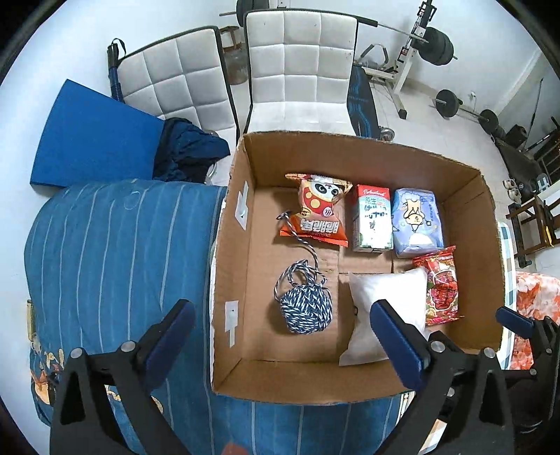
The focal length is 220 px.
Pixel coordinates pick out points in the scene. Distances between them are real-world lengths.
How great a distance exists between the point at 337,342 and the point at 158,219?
0.31 meters

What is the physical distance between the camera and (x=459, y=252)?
25.8cm

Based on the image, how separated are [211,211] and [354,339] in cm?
25.7

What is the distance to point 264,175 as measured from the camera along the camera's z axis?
28.3 cm

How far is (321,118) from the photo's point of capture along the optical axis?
76.4 cm

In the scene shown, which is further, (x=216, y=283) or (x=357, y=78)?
(x=357, y=78)

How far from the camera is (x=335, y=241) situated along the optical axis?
0.27 meters

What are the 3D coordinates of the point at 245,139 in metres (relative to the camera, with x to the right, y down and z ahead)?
(-0.039, -0.107, 0.215)

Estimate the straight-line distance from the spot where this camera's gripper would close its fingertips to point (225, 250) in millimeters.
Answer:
85

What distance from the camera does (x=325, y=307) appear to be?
21.7cm

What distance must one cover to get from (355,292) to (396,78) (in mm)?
1989

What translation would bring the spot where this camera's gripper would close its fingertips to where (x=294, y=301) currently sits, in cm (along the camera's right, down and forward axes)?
(1.3, 3.3, 8.8)

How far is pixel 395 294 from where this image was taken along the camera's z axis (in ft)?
0.70

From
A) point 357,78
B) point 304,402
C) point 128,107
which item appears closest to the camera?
point 304,402

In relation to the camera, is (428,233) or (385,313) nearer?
(385,313)

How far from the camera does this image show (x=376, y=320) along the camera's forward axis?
4.07 inches

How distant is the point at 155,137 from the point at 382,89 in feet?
6.14

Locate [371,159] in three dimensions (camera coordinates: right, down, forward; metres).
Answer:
(0.109, -0.095, 0.233)

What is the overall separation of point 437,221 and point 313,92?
758mm

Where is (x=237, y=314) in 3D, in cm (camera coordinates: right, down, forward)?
(-5.0, 8.8, 23.0)

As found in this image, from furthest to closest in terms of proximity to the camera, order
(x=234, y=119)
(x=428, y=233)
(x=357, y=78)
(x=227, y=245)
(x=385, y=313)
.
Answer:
(x=357, y=78), (x=234, y=119), (x=428, y=233), (x=227, y=245), (x=385, y=313)

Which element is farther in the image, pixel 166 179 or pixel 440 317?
pixel 166 179

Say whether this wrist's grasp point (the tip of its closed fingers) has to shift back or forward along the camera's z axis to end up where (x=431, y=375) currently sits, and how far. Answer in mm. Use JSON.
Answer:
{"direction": "back", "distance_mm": 80}

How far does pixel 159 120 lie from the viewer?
23.35 inches

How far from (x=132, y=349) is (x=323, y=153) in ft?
0.81

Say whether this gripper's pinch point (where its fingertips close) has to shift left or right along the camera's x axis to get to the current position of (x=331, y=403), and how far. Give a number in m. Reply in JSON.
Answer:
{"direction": "right", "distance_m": 0.041}

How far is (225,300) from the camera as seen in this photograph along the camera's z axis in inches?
7.60
